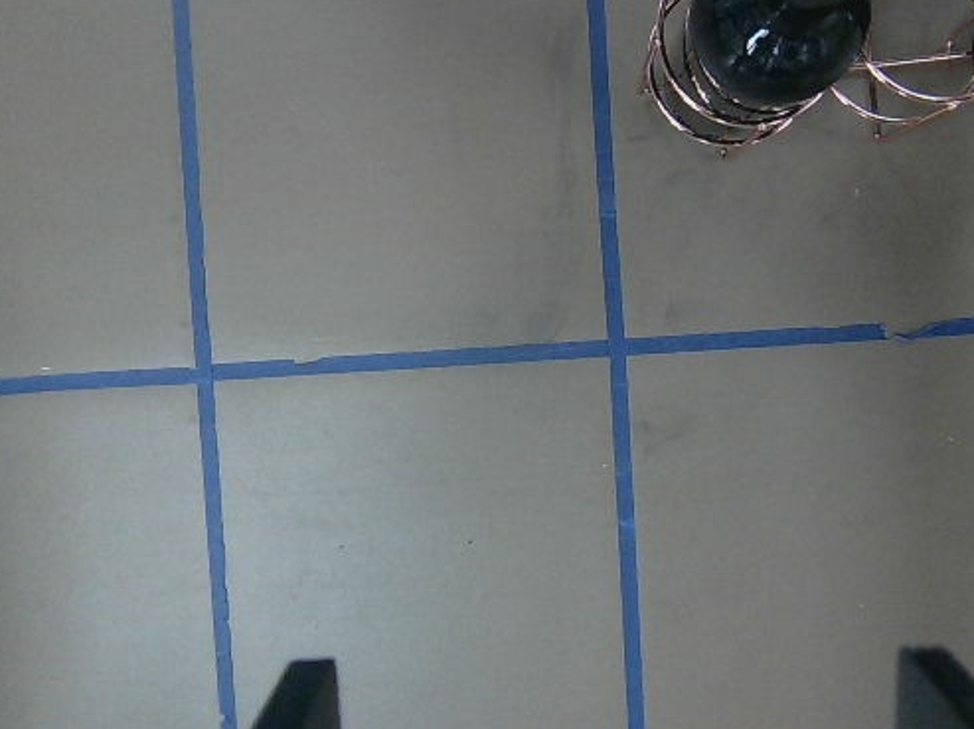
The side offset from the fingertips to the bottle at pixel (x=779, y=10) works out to 0.075 m right.
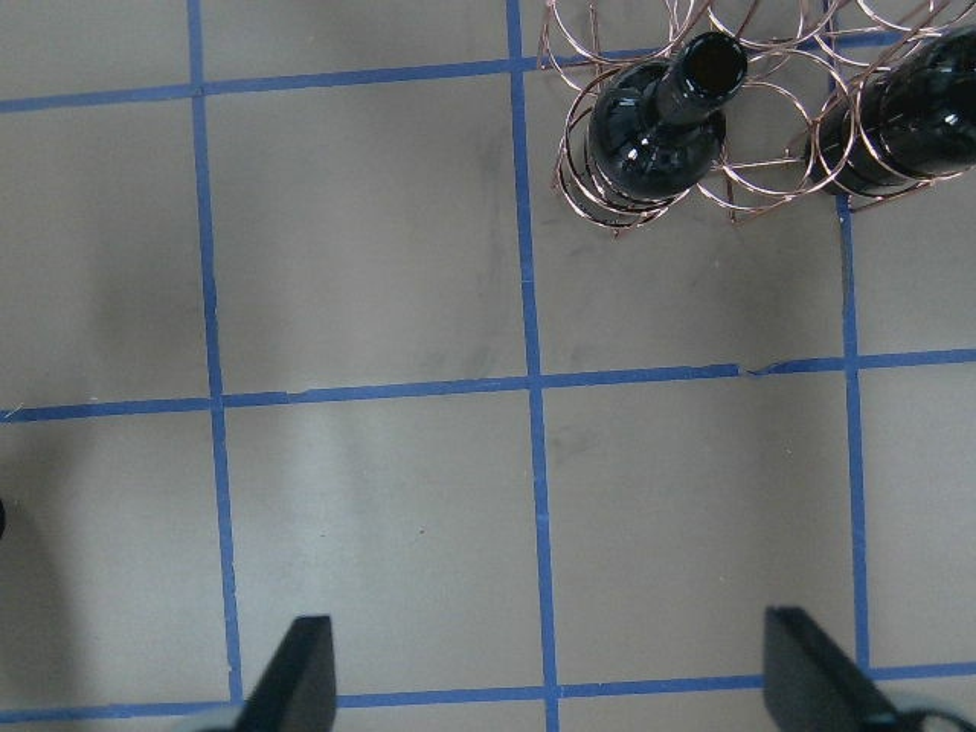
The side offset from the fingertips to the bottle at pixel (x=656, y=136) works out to 0.069 m right.
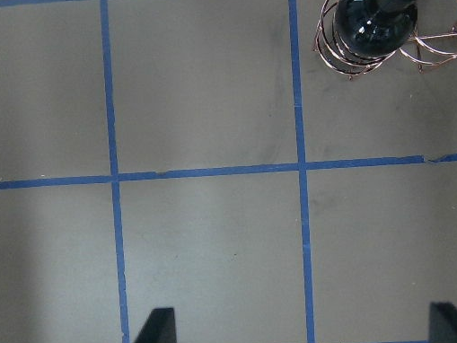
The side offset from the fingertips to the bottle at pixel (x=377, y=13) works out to 0.075 m right.
